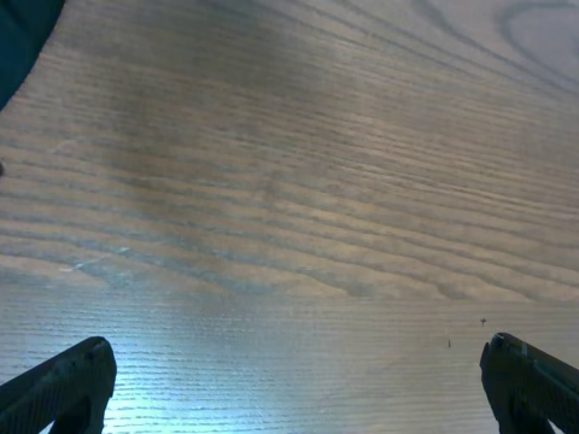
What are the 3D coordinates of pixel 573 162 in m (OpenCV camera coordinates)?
(0.272, -0.053, 0.365)

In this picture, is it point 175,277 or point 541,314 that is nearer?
point 175,277

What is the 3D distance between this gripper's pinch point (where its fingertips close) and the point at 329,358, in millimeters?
202

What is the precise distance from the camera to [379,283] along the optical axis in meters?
0.297

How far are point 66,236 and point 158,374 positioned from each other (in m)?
0.102

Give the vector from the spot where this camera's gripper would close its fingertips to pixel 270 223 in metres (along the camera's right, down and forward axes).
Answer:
(-0.014, -0.029, 0.179)

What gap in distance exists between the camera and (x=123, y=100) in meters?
0.249

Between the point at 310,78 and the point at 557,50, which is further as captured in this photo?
the point at 557,50

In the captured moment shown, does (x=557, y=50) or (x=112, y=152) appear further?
(x=557, y=50)

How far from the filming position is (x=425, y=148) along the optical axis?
0.315 m

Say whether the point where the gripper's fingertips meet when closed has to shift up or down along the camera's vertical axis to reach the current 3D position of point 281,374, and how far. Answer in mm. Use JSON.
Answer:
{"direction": "down", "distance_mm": 75}

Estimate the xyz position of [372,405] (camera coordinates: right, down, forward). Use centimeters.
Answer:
(6.2, 14.2, 29.1)

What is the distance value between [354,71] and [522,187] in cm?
18.7

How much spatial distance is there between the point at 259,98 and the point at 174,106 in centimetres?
5.8

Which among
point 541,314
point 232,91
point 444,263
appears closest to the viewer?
point 232,91

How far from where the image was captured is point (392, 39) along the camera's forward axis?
310 mm

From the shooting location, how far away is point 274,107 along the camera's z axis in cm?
27.8

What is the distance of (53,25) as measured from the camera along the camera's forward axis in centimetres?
23.7

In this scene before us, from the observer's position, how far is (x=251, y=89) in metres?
0.274

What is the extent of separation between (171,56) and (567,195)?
36.6 cm

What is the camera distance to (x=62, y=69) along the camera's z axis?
0.239 m

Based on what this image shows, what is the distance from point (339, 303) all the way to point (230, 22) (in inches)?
8.39

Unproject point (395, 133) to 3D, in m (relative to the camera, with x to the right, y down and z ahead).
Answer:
(0.083, -0.066, 0.307)

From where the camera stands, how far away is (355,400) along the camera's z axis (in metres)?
0.288

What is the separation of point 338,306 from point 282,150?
0.121 metres

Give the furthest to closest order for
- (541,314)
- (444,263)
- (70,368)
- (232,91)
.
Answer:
(541,314) > (444,263) > (232,91) > (70,368)

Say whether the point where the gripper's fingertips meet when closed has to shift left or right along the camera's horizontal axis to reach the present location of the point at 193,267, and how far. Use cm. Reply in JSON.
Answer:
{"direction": "left", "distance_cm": 6.4}
